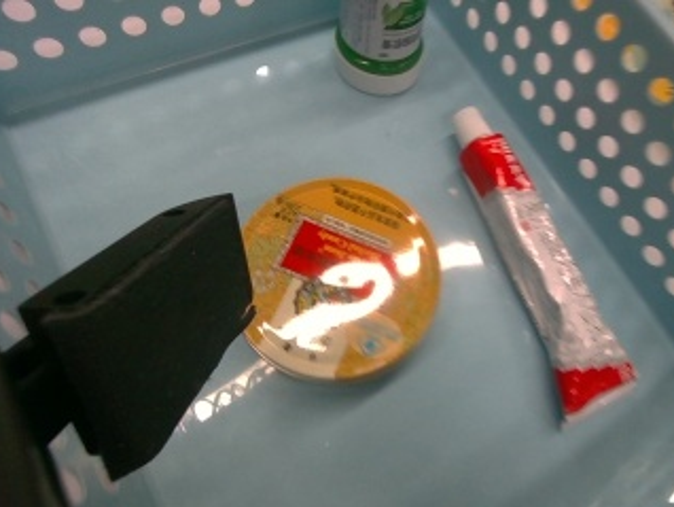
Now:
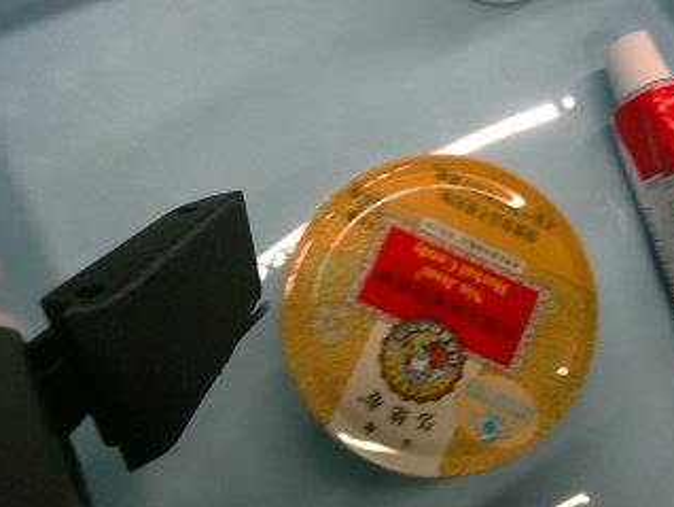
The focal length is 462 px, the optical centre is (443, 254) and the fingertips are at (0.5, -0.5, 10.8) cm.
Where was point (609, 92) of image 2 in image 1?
[457, 145]
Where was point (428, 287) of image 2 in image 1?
[327, 257]
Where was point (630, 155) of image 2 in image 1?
[471, 182]
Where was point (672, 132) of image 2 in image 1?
[492, 164]
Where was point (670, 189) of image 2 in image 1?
[494, 200]
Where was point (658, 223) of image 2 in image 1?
[493, 223]
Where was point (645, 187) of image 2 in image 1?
[483, 202]
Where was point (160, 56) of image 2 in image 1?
[148, 131]
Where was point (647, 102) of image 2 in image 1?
[476, 148]
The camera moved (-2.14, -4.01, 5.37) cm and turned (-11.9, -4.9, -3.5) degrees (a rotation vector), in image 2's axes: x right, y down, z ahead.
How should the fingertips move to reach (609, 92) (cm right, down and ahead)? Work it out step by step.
Same point in image 1: (457, 145)
Lens distortion: small
Without the rotation = (457, 145) rotated by (11.9, 4.9, 3.5) degrees = (510, 38)
Disparity in x = 510 - 609 = -99 px
Pixels from centre = 510 - 443 = 67 px
Depth = (focal length · move right - pixels from centre · move ahead) / disparity = (462 · (-2.14) - 67 · 5.37) / (-99) = (-988.68 - 359.79) / (-99) = -1348.47 / (-99) = 13.6 cm
Right of the camera = (x - centre x) · depth / focal length = (609 - 443) · 13.6 / 462 = 4.9 cm
Down from the camera = (y - centre y) · depth / focal length = (92 - 254) · 13.6 / 462 = -4.8 cm
From the fingertips = (right, down, depth) - fingertips = (4.9, -4.8, 13.6) - (0.5, -0.5, 10.8) = (4.4, -4.3, 2.8) cm
Between the fingers? no
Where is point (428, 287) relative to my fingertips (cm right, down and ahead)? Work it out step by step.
Same point in image 1: (327, 257)
Lens distortion: small
Without the rotation = (327, 257) rotated by (11.9, 4.9, 3.5) degrees = (369, 155)
Disparity in y = 155 - 287 = -132 px
Pixels from centre = 155 - 254 = -99 px
Depth = (focal length · move down - pixels from centre · move ahead) / disparity = (462 · (-4.01) - (-99) · 5.37) / (-132) = (-1852.62 - (-531.63)) / (-132) = -1320.99 / (-132) = 10.0 cm
Right of the camera = (x - centre x) · depth / focal length = (428 - 443) · 10.0 / 462 = -0.3 cm
Down from the camera = (y - centre y) · depth / focal length = (287 - 254) · 10.0 / 462 = 0.7 cm
From the fingertips = (right, down, depth) - fingertips = (-0.3, 0.7, 10.0) - (0.5, -0.5, 10.8) = (-0.8, 1.2, -0.8) cm
Between the fingers? yes
